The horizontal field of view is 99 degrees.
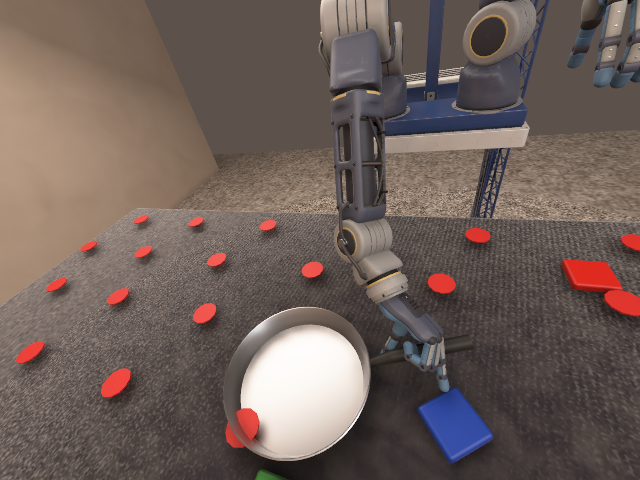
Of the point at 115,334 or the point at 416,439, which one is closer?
the point at 416,439

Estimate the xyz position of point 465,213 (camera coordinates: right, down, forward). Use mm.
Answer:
(995, -181, 1856)

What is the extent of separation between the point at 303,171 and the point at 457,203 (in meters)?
1.541

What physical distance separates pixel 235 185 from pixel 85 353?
2.468 metres

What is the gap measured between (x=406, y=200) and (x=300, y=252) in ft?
5.204

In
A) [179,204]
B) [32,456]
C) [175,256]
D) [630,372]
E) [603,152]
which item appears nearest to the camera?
[630,372]

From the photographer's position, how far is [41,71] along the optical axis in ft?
5.726

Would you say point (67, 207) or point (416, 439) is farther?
point (67, 207)

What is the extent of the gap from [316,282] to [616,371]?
20.16 inches

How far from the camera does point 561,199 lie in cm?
179.0

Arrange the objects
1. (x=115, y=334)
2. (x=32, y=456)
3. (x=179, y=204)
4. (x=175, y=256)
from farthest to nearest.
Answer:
1. (x=179, y=204)
2. (x=175, y=256)
3. (x=115, y=334)
4. (x=32, y=456)

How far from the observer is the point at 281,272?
2.249 feet

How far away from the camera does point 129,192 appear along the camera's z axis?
231.6cm

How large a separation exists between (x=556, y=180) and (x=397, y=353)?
2.292 metres

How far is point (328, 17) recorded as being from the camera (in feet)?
1.243

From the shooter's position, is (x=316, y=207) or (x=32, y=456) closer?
(x=32, y=456)

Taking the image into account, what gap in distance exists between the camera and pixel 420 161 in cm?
255.6

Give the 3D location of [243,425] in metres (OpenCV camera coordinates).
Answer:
(-0.116, 0.280, 0.410)

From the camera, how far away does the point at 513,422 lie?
1.225 feet

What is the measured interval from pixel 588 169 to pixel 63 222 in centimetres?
378.6

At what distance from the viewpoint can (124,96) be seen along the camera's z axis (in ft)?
7.319

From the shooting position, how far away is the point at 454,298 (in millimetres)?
539

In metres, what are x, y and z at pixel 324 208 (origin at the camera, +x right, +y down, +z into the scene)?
(0.037, -0.258, 2.226)
